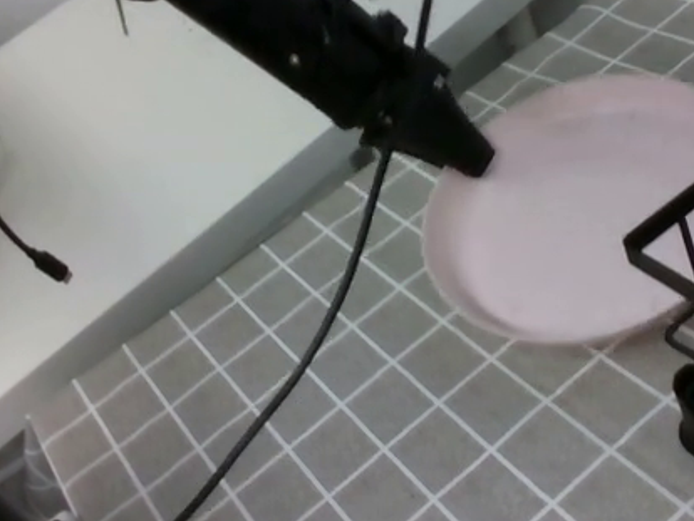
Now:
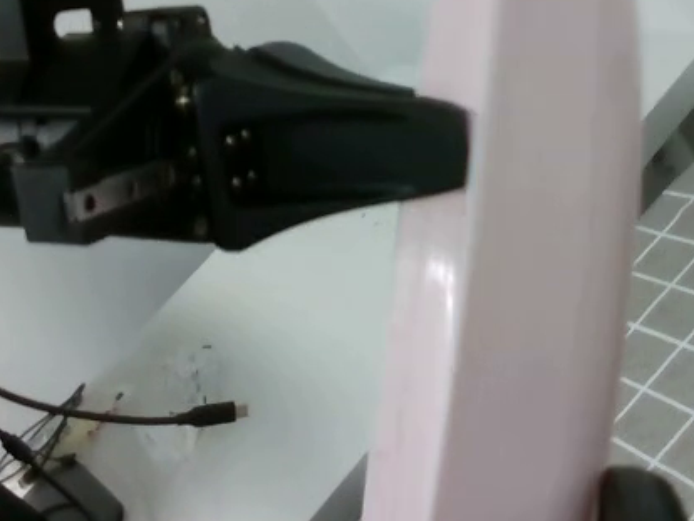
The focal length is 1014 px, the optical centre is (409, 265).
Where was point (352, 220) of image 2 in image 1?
[177, 33]
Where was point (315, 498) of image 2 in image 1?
[90, 310]
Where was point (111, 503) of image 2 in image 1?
out of view
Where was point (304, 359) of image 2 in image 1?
[100, 168]
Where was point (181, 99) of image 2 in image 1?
out of view
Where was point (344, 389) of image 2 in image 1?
[139, 205]
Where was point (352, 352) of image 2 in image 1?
[155, 169]
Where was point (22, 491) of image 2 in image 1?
out of view
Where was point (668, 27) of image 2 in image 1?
out of view
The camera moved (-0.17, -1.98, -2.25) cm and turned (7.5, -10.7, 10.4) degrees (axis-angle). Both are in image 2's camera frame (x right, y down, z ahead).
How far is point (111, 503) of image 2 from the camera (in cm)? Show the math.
Match in image 1: out of view, so can't triangulate
Estimated depth ≈ 103.9 cm
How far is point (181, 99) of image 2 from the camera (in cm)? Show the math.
Match in image 1: out of view, so can't triangulate
Estimated depth ≈ 27.8 cm
